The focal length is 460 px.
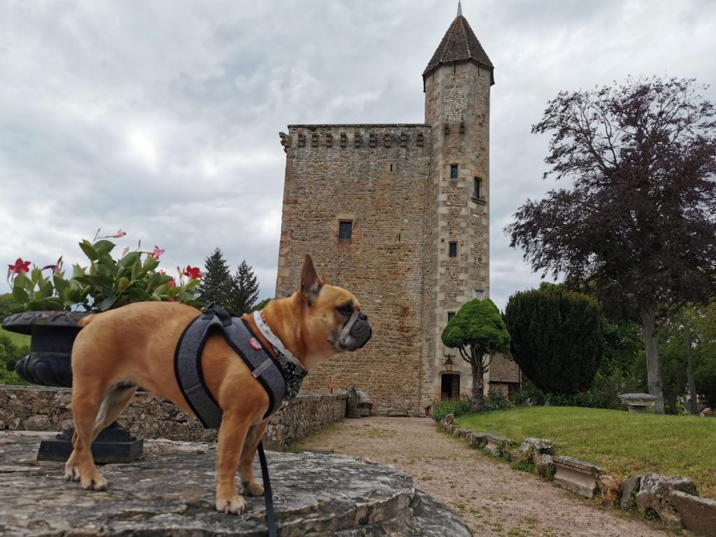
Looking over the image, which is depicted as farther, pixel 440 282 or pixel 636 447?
pixel 440 282

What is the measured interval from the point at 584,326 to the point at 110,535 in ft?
64.0

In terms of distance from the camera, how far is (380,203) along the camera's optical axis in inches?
954

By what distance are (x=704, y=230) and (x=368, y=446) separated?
52.7 ft

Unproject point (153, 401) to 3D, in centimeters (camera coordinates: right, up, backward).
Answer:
(-299, -195, -678)

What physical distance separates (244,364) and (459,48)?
26.0 metres

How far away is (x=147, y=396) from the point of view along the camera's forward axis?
676 centimetres

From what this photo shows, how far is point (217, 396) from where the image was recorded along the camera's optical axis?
200 centimetres

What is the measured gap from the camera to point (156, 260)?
311 centimetres

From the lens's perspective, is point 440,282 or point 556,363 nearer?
point 556,363

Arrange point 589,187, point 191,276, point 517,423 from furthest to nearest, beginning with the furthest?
point 589,187 → point 517,423 → point 191,276

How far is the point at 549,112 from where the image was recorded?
22.7m

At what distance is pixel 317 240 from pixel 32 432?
20.5m

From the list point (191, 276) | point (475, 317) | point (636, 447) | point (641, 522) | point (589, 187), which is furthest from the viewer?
point (589, 187)

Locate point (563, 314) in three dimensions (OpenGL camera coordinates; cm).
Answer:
(831, -188, -1870)

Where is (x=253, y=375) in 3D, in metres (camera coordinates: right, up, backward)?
(-0.45, -0.45, -1.97)

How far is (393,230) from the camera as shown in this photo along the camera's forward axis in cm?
2380

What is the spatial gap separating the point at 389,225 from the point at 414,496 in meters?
21.4

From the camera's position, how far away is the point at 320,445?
34.3 ft

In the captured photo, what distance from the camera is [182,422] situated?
6926 mm

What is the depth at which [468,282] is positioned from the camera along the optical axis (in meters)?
21.5

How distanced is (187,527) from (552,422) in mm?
11122

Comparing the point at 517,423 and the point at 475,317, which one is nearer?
the point at 517,423
